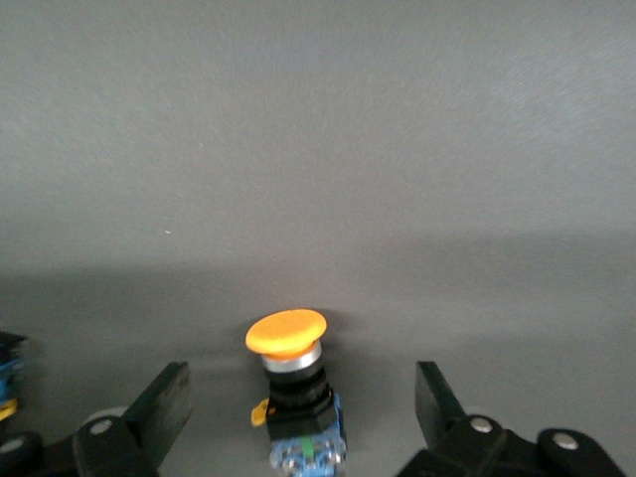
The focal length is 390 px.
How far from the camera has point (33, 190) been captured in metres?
0.197

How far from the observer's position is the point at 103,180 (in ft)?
0.645

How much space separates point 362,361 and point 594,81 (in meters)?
0.184

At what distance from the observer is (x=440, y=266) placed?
0.201 metres

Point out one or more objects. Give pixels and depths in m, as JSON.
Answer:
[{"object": "yellow cap", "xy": [286, 333], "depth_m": 0.183}]

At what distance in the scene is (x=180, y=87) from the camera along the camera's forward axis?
191mm

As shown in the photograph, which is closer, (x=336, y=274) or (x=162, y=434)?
(x=162, y=434)

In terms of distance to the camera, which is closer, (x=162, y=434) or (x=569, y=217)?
(x=162, y=434)

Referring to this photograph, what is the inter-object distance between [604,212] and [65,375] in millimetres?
301

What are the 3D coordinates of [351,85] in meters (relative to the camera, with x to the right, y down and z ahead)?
(0.015, -0.076, 0.190)

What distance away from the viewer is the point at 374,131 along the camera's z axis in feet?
0.631

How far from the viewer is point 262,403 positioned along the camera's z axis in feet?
0.644

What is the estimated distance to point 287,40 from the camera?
187 mm

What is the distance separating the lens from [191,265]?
20.2cm

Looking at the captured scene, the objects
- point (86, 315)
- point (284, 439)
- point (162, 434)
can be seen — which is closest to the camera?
point (162, 434)

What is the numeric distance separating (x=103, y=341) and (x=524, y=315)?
0.744 feet

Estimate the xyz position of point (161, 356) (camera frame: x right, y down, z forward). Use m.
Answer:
(-0.087, 0.063, 0.208)

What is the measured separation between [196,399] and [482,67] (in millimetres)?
230
